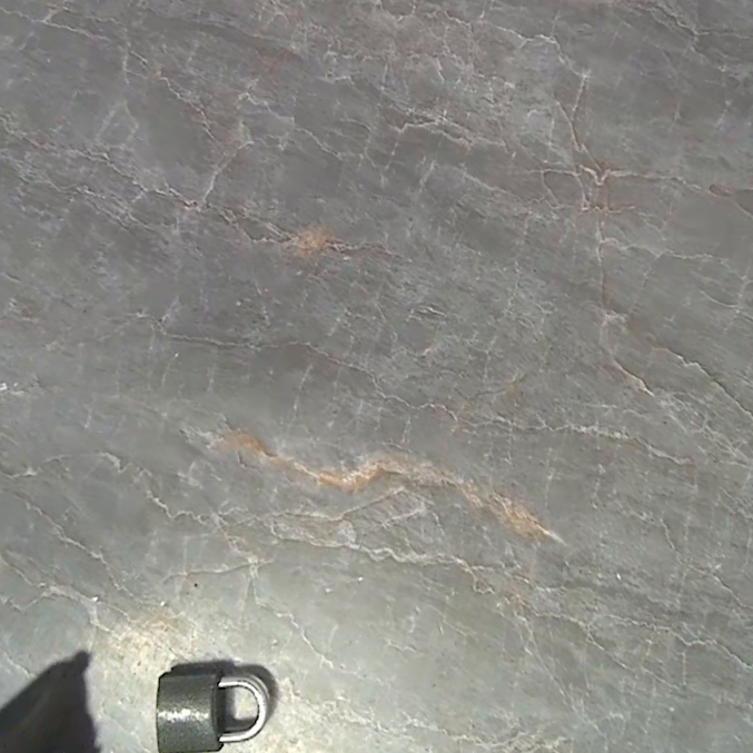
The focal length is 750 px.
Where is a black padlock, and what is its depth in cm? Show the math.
Position in the image: (192, 723)
Edges: (156, 712), (268, 708)
Span in the image = sqrt((268 - 156)^2 + (712 - 708)^2) = 112 px
Actual span: about 5.0 cm
Depth = focal length * actual span / span in the image = 750 * 5.0 / 112 = 33.5 cm
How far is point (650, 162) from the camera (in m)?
0.384
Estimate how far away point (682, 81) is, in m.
0.390
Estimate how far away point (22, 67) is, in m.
0.419
